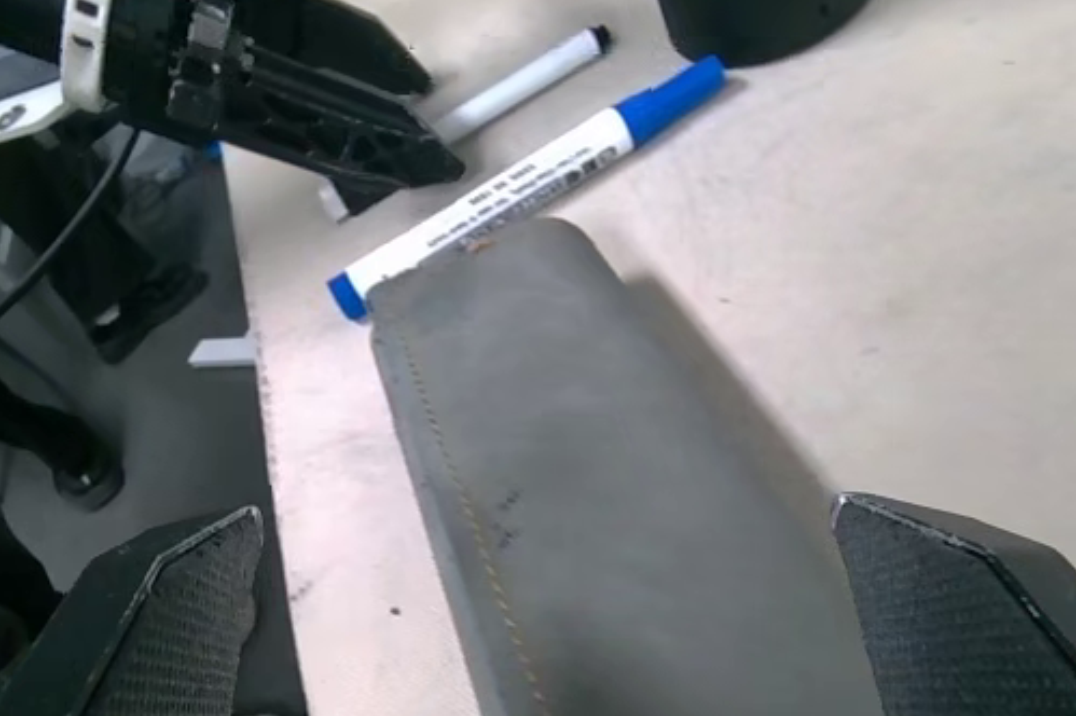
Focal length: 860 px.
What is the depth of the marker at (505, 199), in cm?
24.4
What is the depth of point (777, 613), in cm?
12.6
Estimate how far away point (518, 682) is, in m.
0.132
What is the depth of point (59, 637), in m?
0.068
